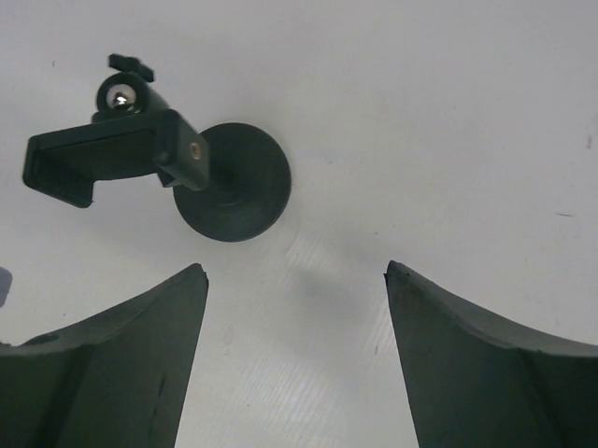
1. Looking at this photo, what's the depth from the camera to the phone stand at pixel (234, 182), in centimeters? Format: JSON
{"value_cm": 33}
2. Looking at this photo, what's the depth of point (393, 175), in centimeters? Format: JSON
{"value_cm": 33}
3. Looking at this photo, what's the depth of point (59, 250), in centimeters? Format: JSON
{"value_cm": 36}
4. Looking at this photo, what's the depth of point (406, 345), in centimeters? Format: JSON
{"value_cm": 12}
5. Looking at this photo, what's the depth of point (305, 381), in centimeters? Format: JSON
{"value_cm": 32}
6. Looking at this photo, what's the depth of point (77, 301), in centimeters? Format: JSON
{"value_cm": 35}
